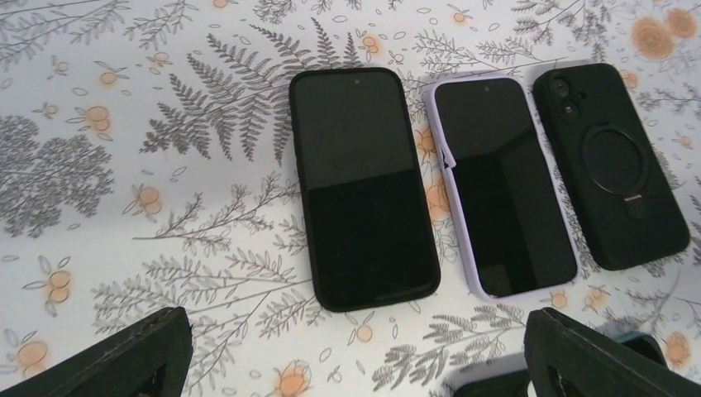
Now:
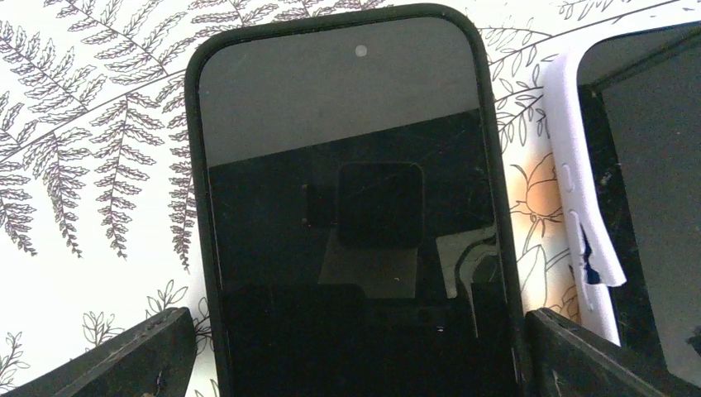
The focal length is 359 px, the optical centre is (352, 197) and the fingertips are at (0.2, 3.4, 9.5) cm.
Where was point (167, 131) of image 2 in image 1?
[272, 110]
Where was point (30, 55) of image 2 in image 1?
[211, 76]
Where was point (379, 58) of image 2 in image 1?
[364, 84]
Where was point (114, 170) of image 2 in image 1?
[248, 124]
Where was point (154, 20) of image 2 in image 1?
[267, 66]
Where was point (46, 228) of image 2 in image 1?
[216, 147]
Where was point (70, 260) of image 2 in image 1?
[226, 161]
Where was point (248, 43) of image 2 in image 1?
[313, 76]
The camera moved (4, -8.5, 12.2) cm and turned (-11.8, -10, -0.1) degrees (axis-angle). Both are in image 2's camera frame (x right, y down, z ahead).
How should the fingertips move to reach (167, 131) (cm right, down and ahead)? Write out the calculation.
Same point in image 1: (272, 110)
Lens distortion: small
Corrected for the turn = (272, 110) rotated by (11.8, 10, 0.1) degrees = (333, 29)
Disparity in x = 333 - 167 = 166 px
Pixels from centre = 333 - 352 = -19 px
Depth = (focal length · move right - pixels from centre · move ahead) / disparity = (359 · 4 - (-19) · 12.2) / 166 = (1436 - (-231.8)) / 166 = 1667.8 / 166 = 10.0 cm
Right of the camera = (x - centre x) · depth / focal length = (167 - 352) · 10.0 / 359 = -5.2 cm
Down from the camera = (y - centre y) · depth / focal length = (131 - 197) · 10.0 / 359 = -1.8 cm
Offset = (right, down, depth) - fingertips = (-5.2, -1.8, 10.0) - (0.2, 3.4, 9.5) = (-5.4, -5.2, 0.5) cm
Between the fingers? no
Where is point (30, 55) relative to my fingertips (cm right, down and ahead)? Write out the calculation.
Same point in image 1: (211, 76)
Lens distortion: small
Corrected for the turn = (211, 76) rotated by (11.8, 10, 0.1) degrees = (270, -5)
Disparity in x = 270 - 30 = 240 px
Pixels from centre = 270 - 352 = -82 px
Depth = (focal length · move right - pixels from centre · move ahead) / disparity = (359 · 4 - (-82) · 12.2) / 240 = (1436 - (-1000.4)) / 240 = 2436.4 / 240 = 10.2 cm
Right of the camera ≈ -9.3 cm
Down from the camera ≈ -4.1 cm
Offset = (right, down, depth) - fingertips = (-9.3, -4.1, 10.2) - (0.2, 3.4, 9.5) = (-9.5, -7.5, 0.7) cm
Between the fingers? no
